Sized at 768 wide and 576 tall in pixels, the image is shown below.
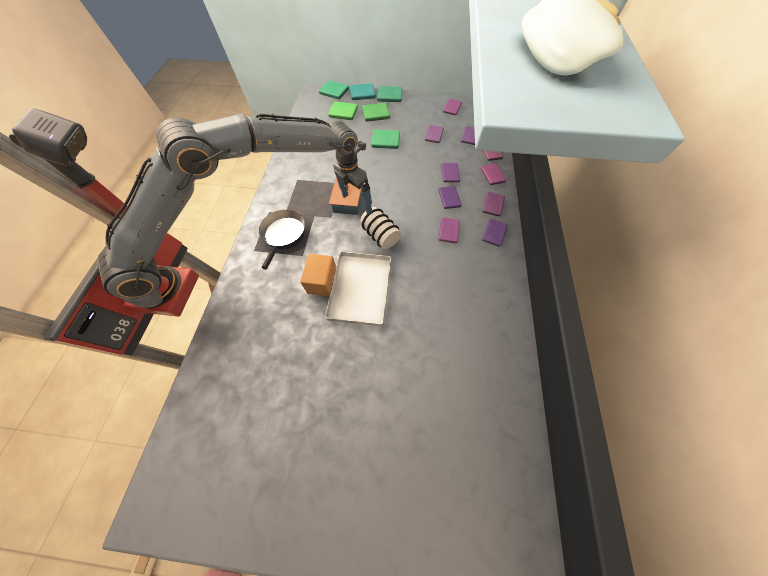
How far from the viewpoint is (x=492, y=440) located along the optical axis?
87.1 cm

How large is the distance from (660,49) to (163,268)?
96.89 inches

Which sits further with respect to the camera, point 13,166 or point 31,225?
point 31,225

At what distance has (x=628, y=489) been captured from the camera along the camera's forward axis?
4.270 ft

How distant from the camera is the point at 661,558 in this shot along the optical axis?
1121mm

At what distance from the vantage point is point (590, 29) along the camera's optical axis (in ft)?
2.51

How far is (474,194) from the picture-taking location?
1.33 meters

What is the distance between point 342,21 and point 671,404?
2.86m

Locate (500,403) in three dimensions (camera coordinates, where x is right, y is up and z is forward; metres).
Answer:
(0.392, -0.388, 0.918)

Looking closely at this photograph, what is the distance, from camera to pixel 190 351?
3.289 feet

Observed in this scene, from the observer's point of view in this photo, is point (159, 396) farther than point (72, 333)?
Yes

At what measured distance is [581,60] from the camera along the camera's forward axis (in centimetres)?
77.3

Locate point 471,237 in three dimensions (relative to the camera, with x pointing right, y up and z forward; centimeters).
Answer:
(39.0, 22.5, 121.8)

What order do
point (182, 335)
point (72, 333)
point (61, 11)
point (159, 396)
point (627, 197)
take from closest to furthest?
1. point (72, 333)
2. point (627, 197)
3. point (159, 396)
4. point (182, 335)
5. point (61, 11)

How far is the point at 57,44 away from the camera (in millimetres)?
1953

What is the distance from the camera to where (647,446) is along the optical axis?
1230 mm

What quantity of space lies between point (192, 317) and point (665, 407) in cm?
264.7

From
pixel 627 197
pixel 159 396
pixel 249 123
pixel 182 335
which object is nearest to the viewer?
pixel 249 123

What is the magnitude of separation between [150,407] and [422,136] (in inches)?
88.58

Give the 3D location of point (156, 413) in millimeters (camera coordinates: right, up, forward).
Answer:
(-1353, -747, 1625)

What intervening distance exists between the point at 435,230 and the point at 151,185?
0.98 meters

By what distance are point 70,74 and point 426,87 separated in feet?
8.82

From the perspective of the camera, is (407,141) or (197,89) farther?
(197,89)
